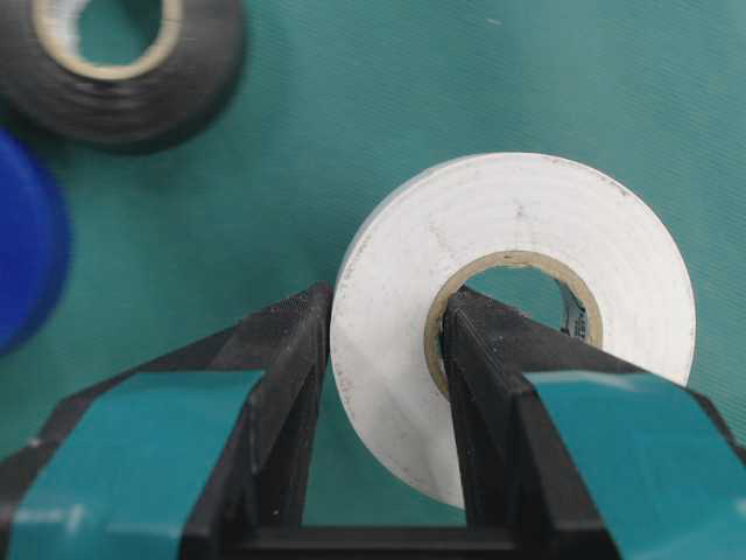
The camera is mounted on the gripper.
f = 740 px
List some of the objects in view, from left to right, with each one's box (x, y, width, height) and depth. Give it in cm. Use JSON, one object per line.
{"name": "black tape roll", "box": [0, 0, 244, 147], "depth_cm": 20.1}
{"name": "blue tape roll", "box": [0, 130, 70, 222], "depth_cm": 19.9}

